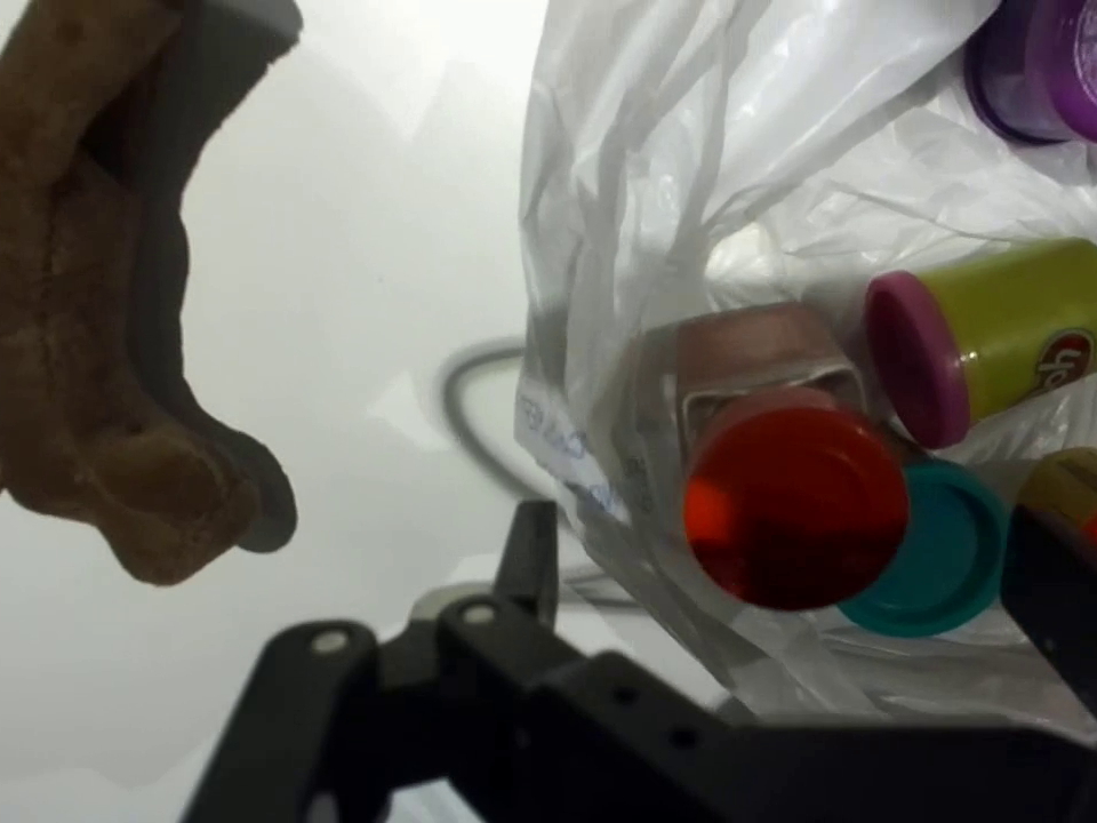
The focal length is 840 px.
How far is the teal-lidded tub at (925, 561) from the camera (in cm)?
22.7
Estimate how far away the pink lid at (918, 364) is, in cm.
22.7
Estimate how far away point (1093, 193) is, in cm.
23.7
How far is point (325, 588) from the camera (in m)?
0.301
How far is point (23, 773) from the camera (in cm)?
34.0
